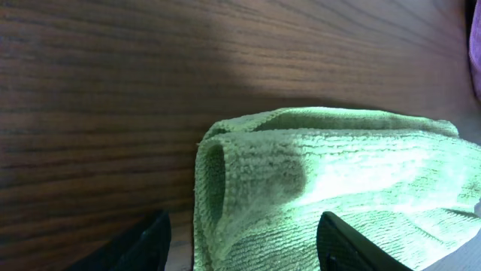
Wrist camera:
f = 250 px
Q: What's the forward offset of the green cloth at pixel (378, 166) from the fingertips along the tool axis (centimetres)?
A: 4.6 centimetres
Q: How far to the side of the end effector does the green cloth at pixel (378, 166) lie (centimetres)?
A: right: 7.8 centimetres
